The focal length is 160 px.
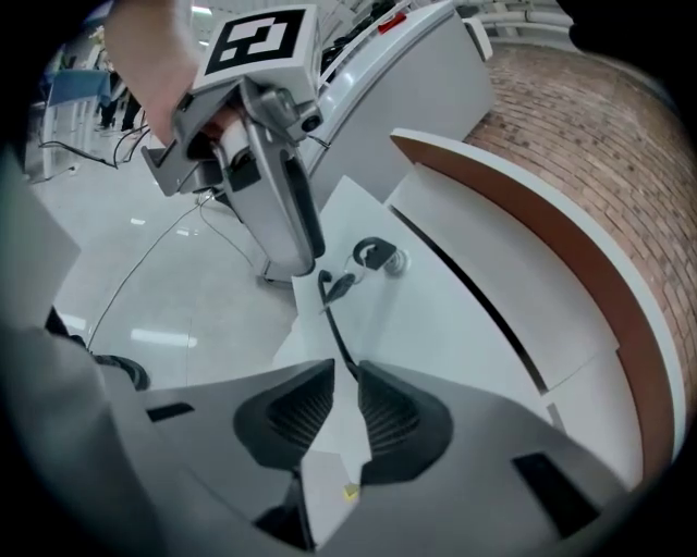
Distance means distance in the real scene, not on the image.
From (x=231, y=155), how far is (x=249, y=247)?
40.03 inches

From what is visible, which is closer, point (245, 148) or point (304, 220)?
point (245, 148)

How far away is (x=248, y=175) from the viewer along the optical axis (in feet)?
0.247

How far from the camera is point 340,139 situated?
455 millimetres

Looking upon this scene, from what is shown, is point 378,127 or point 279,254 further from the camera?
point 378,127

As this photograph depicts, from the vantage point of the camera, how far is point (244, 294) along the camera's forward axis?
0.696m

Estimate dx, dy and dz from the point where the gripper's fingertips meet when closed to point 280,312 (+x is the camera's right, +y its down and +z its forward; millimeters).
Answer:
(-333, 115, 643)

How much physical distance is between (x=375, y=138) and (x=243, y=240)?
36.16 inches

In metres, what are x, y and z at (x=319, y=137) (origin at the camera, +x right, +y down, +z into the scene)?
(-0.101, -0.456, 0.431)

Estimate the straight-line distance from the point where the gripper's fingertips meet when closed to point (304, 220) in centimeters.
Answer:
12.9

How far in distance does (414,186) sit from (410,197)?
1.8 centimetres

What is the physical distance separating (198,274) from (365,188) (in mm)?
843

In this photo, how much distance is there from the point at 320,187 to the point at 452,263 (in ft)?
1.867

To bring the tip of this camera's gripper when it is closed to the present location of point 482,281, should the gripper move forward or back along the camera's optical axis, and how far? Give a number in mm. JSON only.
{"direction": "forward", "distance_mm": 25}

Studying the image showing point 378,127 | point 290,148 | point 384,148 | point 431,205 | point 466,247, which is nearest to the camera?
point 290,148

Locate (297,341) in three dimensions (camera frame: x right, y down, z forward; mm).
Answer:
(-131, 156, 382)

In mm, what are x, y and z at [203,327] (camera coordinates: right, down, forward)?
(-560, 189, 484)

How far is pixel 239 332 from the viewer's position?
0.568 meters

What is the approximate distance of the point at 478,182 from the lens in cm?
11.9

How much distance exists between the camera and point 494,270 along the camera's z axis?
124 mm

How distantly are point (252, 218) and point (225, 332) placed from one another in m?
0.665

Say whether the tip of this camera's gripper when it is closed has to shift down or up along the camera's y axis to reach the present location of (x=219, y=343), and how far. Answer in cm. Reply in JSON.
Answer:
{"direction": "down", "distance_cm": 19.0}

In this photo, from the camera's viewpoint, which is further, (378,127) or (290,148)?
(378,127)

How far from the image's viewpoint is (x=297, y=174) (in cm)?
13.9

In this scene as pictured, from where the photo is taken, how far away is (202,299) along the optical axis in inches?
21.49

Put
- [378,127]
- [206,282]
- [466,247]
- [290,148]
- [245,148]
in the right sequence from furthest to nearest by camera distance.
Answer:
1. [206,282]
2. [378,127]
3. [466,247]
4. [290,148]
5. [245,148]

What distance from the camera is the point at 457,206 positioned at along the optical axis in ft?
0.516
